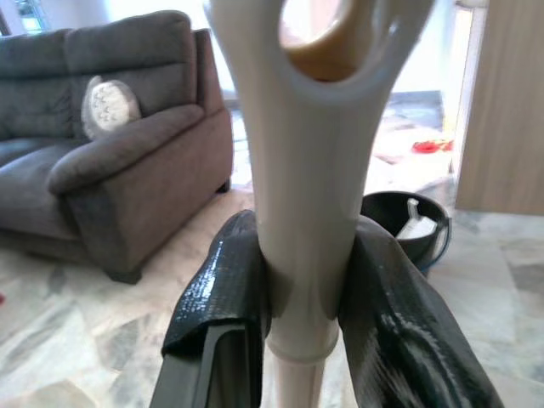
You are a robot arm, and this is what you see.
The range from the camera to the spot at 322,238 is 67 mm.
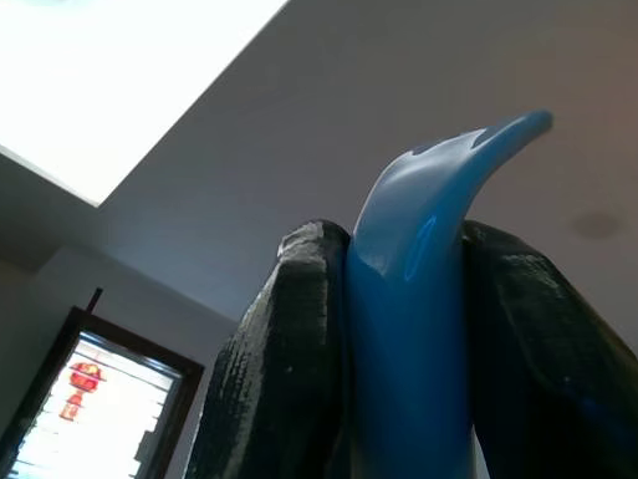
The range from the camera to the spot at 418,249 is 75 mm.
